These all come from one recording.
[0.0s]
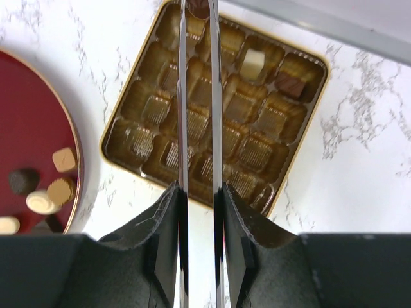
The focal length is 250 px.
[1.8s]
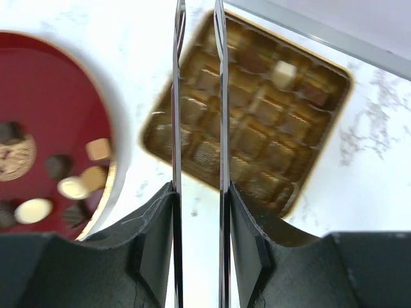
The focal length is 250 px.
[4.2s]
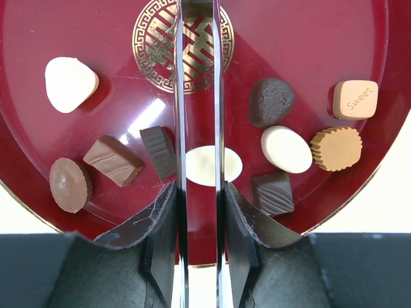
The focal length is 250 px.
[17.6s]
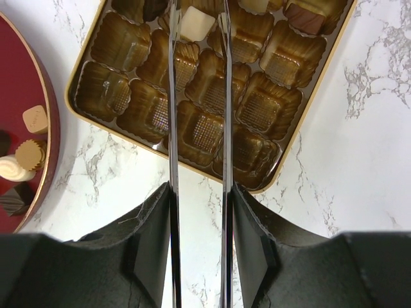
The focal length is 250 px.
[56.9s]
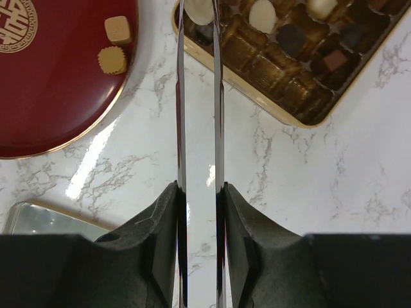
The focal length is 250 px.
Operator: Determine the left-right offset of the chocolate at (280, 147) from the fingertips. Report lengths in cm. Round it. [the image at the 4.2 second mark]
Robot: right: 5 cm
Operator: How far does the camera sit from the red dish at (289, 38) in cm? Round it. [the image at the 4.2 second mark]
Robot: 17 cm
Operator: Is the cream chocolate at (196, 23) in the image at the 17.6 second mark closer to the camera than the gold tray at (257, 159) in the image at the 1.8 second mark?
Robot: yes
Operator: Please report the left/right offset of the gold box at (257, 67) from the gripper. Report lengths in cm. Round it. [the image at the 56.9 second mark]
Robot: right: 6 cm
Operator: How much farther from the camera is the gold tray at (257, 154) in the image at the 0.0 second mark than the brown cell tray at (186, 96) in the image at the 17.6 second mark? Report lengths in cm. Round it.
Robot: 9 cm
